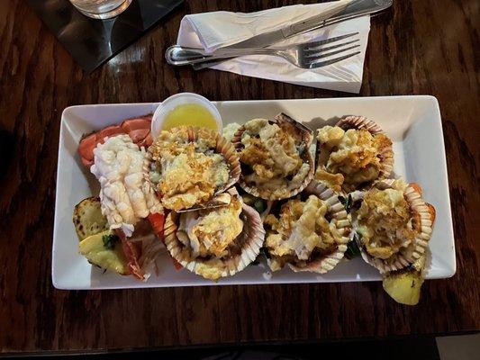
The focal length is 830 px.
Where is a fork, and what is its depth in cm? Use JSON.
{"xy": [289, 52], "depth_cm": 83.2}
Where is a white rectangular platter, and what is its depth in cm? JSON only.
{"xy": [312, 112], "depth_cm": 79.8}
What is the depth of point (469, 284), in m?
0.79
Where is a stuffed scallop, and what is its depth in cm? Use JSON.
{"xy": [215, 238], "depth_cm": 71.4}
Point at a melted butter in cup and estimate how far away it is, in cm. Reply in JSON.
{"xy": [185, 113], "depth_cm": 78.4}
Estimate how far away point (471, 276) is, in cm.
79.0
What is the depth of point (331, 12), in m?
0.84
